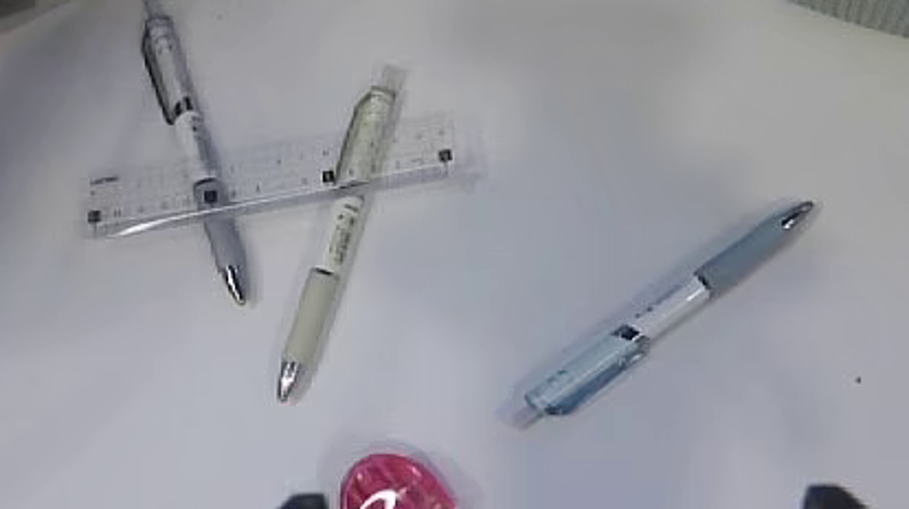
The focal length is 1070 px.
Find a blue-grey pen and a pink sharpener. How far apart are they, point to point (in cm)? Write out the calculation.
Blue-grey pen: pixel (622, 347), depth ≈ 42.1 cm
Pink sharpener: pixel (394, 501), depth ≈ 40.6 cm
Gap in the image plane ≈ 10.4 cm
Depth gap = 42.1 - 40.6 = 1.5 cm
Total distance = √(gap in the image plane² + depth gap²) = √(10.4² + 1.5²) = 10.5 cm
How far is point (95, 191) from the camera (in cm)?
46.8
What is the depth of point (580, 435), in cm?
42.4
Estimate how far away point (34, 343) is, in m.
0.458
